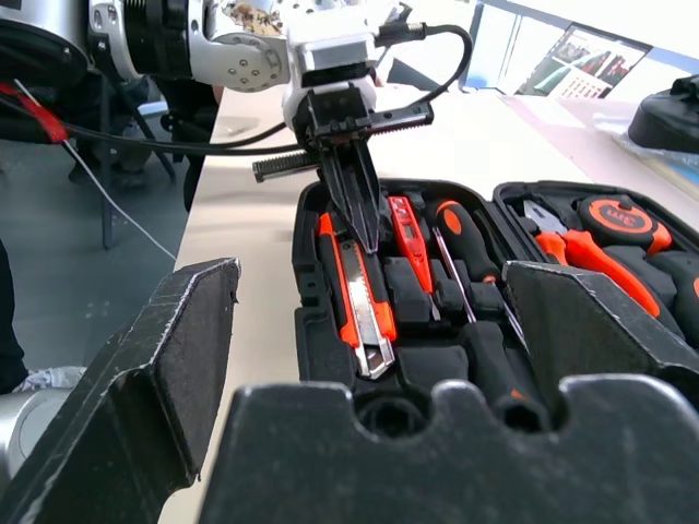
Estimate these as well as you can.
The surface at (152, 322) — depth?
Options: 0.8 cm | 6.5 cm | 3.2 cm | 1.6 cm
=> 6.5 cm
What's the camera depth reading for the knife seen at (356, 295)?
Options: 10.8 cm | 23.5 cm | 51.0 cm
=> 23.5 cm
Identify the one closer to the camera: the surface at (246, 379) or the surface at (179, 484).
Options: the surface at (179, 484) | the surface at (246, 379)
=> the surface at (179, 484)
